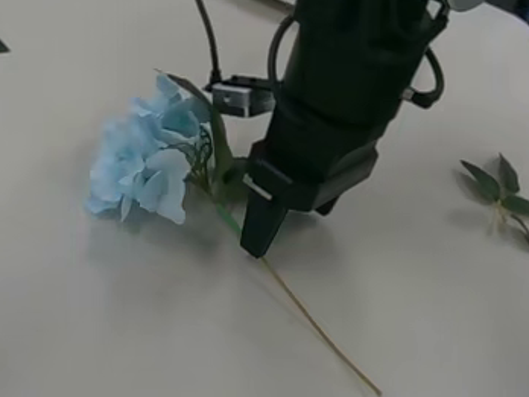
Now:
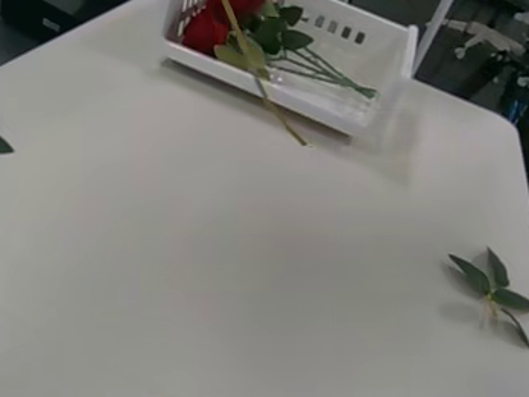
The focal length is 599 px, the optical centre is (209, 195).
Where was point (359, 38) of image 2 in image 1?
out of view
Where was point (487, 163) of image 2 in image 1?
[502, 67]
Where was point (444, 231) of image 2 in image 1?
[456, 137]
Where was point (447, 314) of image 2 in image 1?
[456, 219]
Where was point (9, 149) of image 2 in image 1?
[5, 49]
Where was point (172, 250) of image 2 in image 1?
hidden
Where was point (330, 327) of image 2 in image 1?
[338, 232]
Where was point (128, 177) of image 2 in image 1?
[130, 78]
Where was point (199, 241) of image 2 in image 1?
hidden
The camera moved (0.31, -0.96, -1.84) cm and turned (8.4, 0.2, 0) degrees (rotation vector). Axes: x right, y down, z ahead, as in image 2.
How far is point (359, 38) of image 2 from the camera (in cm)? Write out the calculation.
In image 1: out of view, so can't triangulate
Depth by eye ≈ 102.7 cm
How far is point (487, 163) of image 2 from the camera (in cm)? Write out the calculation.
In image 1: (502, 67)
Lens distortion: small
Without the rotation = (502, 67) rotated by (-8.4, -0.2, 0) degrees = (494, 157)
Disparity in x = 494 − 487 = 7 px, too small to triangulate
Depth by eye ≈ 93.1 cm
